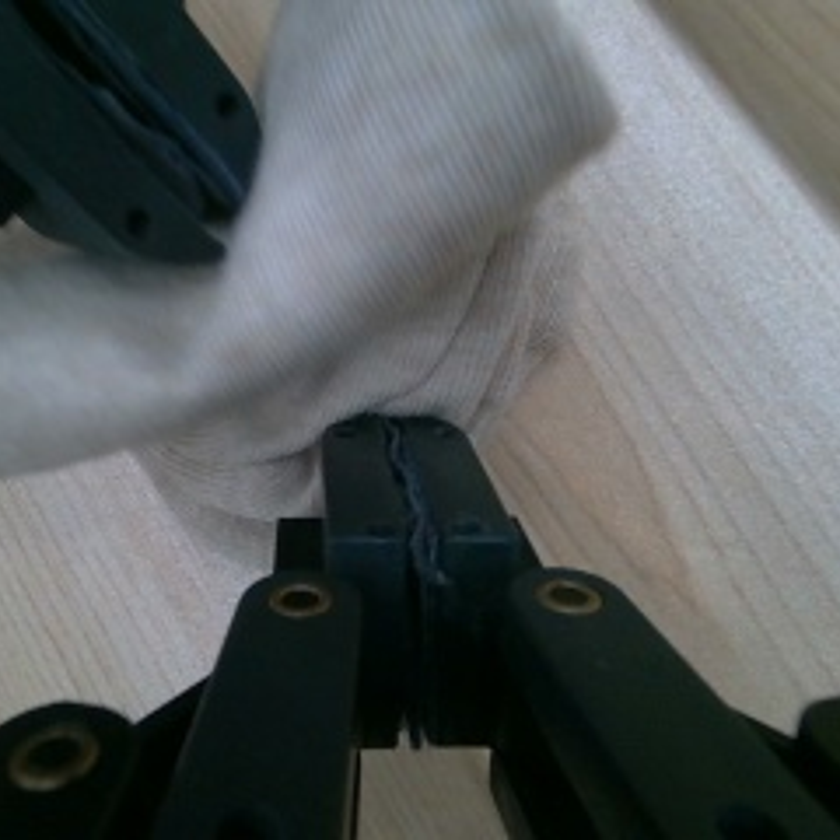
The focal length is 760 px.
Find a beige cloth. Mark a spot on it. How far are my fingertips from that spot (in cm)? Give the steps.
Where the fingertips would meet: at (380, 478), depth ≈ 11.2 cm
Beige cloth: at (376, 306), depth ≈ 7.5 cm
Forward = object depth - fingertip depth = 7.5 - 11.2 = -3.7 cm
Right of the fingertips ≈ -0.3 cm
Down from the fingertips ≈ -2.0 cm
Total distance = sqrt(forward^2 + right^2 + down^2) = sqrt((-3.7)^2 + (-0.3)^2 + (-2.0)^2) = 4.2 cm
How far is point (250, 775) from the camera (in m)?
0.04
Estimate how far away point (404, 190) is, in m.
0.07
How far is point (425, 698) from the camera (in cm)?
6.5
